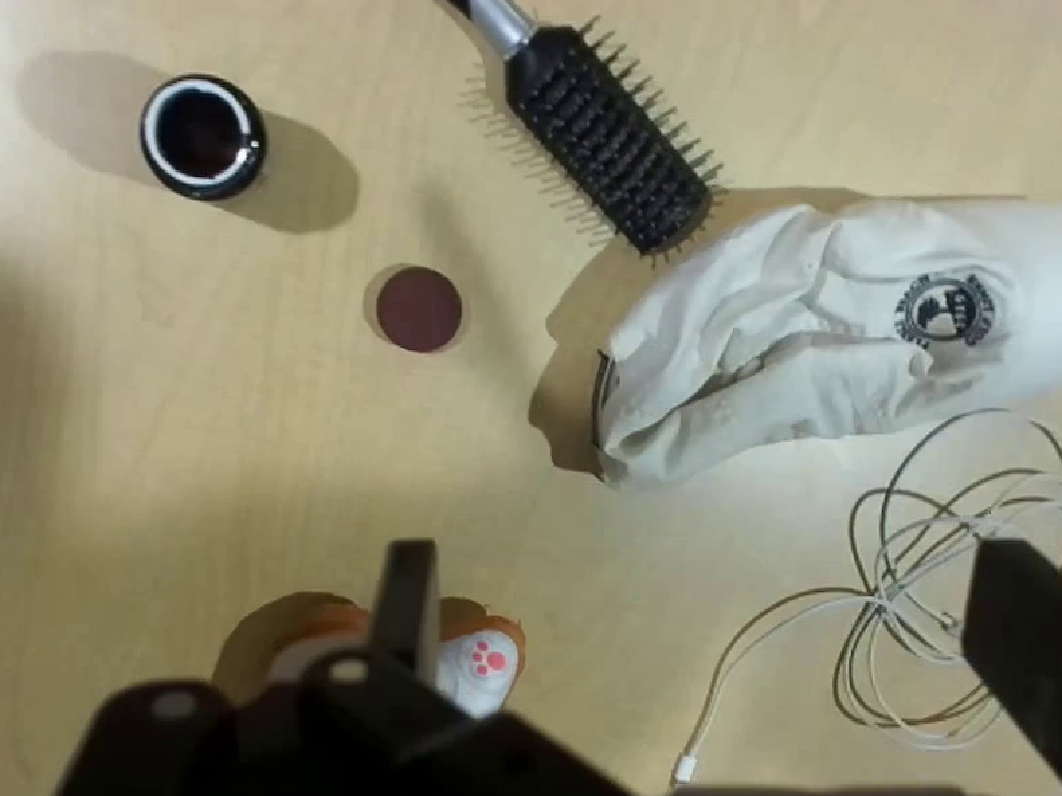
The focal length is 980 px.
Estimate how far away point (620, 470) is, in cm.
48.3
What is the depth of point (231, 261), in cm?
46.1
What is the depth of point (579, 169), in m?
0.475
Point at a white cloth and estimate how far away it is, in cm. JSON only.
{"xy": [878, 317], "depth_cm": 52.1}
